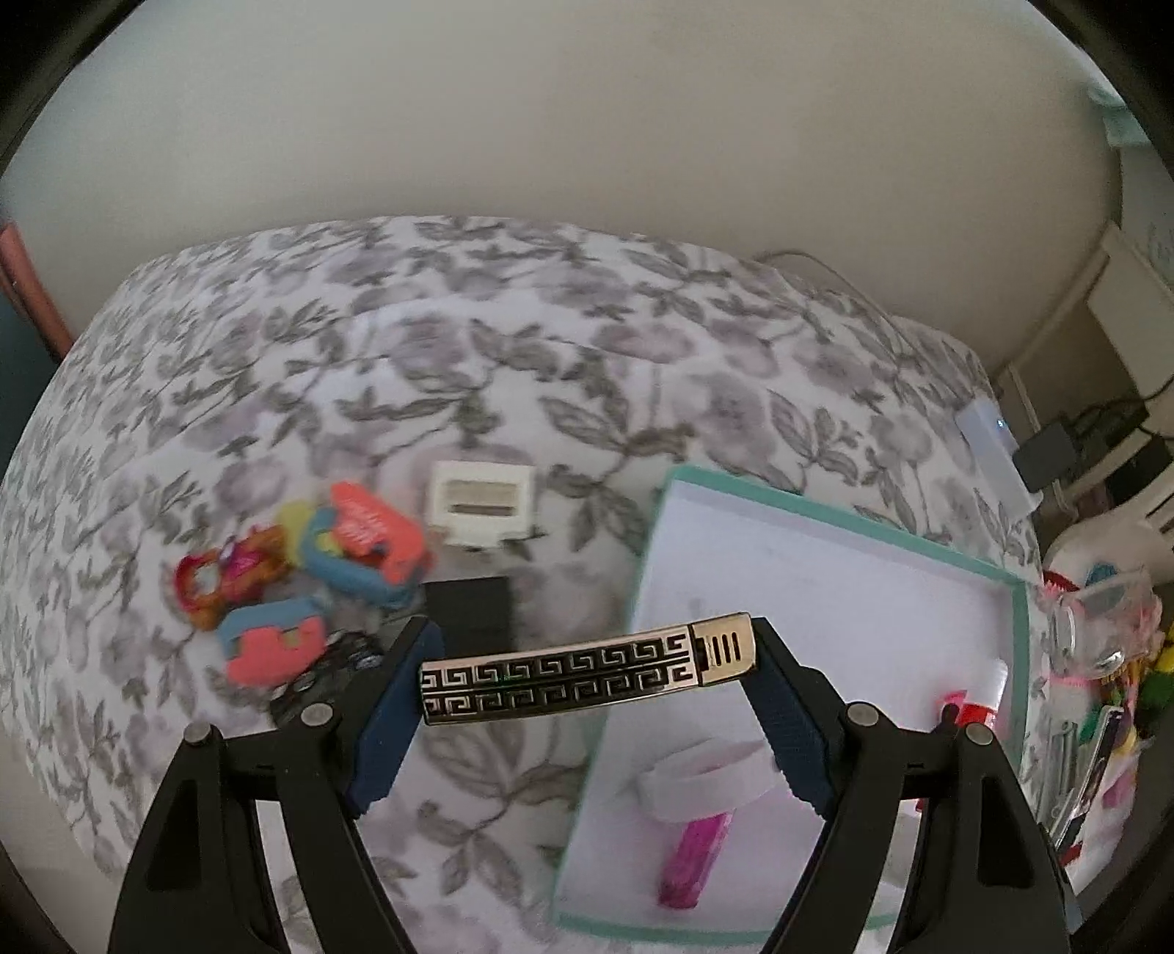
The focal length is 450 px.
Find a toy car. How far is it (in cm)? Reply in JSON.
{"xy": [327, 672], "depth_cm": 17.0}
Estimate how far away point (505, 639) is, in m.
0.19
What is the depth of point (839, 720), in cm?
6.5
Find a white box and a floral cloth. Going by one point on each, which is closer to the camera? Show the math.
White box: pixel (481, 503), depth ~ 21.8 cm
Floral cloth: pixel (441, 353), depth ~ 28.7 cm
Compare the depths: 21.8 < 28.7
Answer: white box
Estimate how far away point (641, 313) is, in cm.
31.8
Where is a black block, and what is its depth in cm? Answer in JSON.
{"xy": [470, 610], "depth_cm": 19.1}
